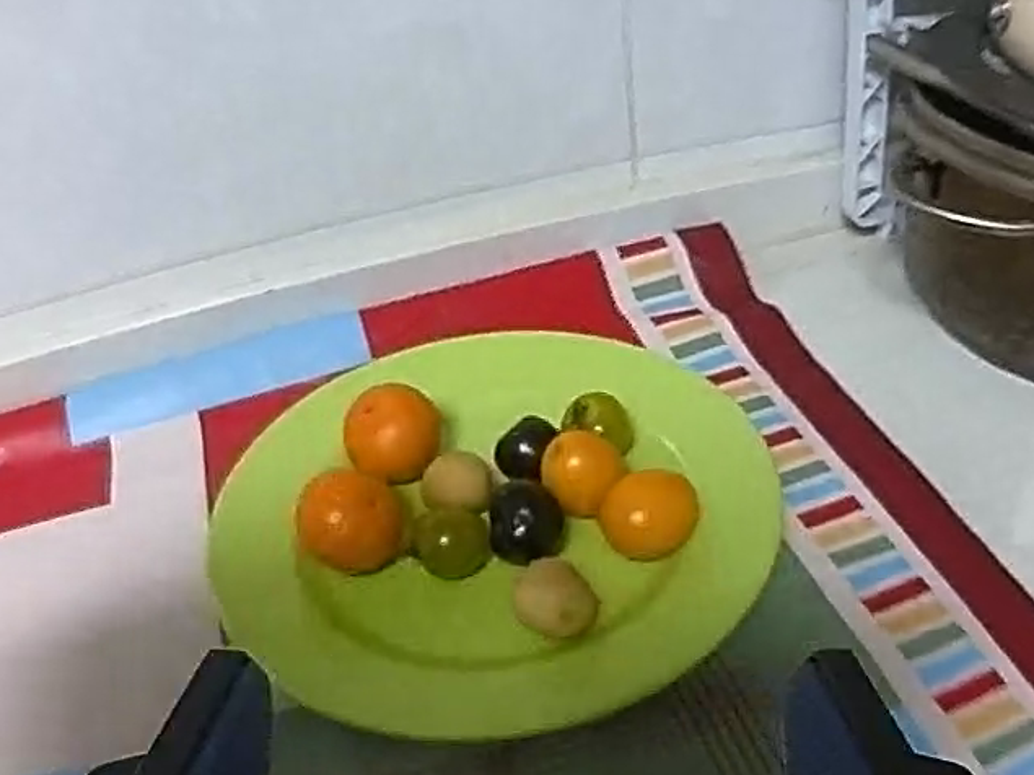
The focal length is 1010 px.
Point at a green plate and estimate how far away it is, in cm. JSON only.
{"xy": [399, 653], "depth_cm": 33.7}
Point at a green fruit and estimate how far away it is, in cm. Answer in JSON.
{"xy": [453, 542], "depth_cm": 36.4}
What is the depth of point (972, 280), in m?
0.433
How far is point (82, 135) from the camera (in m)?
0.427
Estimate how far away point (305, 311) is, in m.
0.494
